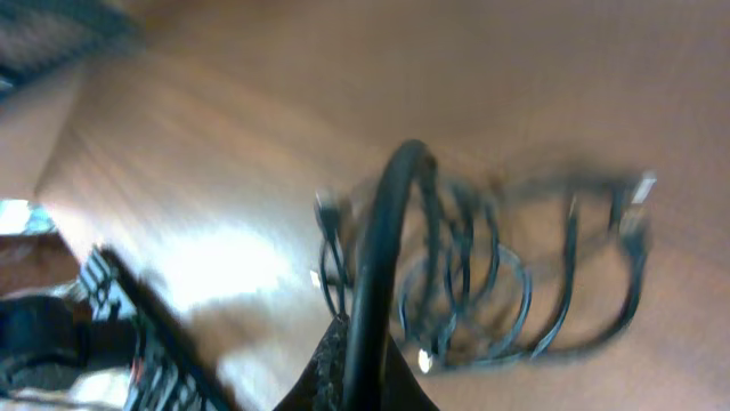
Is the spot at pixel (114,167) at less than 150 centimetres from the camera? yes
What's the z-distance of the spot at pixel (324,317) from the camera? The camera is 35.8 centimetres from the spot at pixel (324,317).
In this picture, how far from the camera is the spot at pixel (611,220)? Somewhere near 25.8 centimetres.
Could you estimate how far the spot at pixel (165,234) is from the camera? I'd estimate 51.5 centimetres.
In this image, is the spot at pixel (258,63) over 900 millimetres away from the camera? no
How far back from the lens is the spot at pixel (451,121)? 33.5 centimetres.
